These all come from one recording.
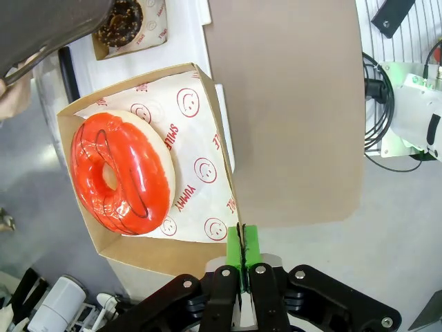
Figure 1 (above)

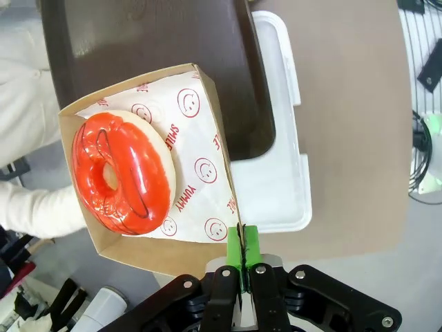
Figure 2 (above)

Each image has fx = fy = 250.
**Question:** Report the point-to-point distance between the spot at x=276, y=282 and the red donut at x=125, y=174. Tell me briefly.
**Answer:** Just about 10.8 centimetres.

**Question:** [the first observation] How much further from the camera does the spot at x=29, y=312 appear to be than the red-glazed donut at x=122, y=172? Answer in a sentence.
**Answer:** The spot at x=29, y=312 is 205.7 centimetres farther back.

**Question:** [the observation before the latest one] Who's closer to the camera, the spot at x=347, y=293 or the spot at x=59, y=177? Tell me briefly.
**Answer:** Closer: the spot at x=347, y=293

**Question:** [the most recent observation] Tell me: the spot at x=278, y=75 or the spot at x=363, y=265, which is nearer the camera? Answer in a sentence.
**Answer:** The spot at x=278, y=75 sits closer.

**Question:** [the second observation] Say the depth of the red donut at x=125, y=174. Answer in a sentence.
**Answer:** I'd estimate 14.8 centimetres.

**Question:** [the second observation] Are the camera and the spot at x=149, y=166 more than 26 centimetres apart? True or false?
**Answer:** False

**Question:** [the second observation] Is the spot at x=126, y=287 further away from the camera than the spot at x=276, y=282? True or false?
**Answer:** True

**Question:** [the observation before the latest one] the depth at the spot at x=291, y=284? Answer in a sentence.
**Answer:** That's 9.6 centimetres.

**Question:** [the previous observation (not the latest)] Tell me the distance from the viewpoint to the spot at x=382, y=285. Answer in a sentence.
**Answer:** Its depth is about 157.2 centimetres.

